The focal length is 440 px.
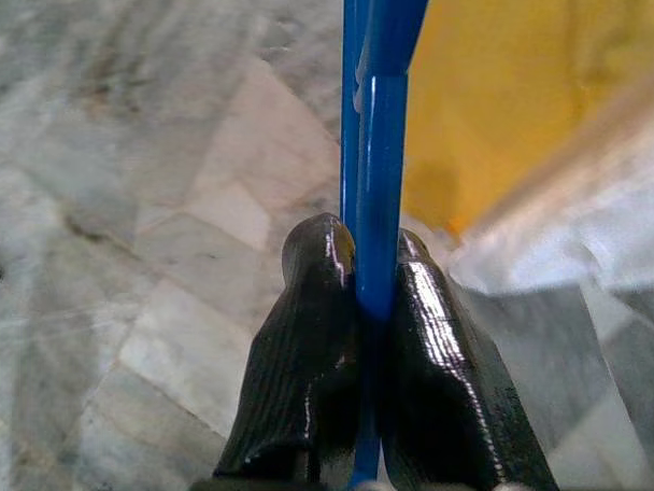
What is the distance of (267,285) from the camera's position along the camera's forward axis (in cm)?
80.2

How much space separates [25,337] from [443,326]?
2.835 ft

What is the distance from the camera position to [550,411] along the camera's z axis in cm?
79.9

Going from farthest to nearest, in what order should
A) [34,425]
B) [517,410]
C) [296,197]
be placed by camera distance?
[296,197] > [34,425] > [517,410]

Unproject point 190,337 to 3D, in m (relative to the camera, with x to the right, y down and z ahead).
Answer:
(-0.235, 0.159, 0.756)

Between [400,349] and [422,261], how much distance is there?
0.017 metres

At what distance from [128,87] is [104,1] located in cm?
25.3

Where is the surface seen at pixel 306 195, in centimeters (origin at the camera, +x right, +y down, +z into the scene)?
(-4.2, -9.9, 86.7)

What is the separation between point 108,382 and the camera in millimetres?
715

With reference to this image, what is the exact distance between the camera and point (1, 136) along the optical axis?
2.779 feet

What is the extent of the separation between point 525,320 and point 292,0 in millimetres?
893

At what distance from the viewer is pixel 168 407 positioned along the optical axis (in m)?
0.712

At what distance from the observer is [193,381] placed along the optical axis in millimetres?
731

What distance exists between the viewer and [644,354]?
0.852m

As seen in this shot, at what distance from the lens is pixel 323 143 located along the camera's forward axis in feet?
2.985

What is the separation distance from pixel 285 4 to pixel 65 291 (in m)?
0.799

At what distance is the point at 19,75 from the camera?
2.923 ft

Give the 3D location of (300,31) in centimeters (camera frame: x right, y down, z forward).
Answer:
(-6.2, -49.9, 101.1)

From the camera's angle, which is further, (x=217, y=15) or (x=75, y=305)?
(x=217, y=15)

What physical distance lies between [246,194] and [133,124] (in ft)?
0.917

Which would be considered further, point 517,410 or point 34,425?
point 34,425

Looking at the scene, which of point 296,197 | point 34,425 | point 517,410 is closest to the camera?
point 517,410

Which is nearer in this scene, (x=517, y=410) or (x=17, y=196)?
(x=517, y=410)
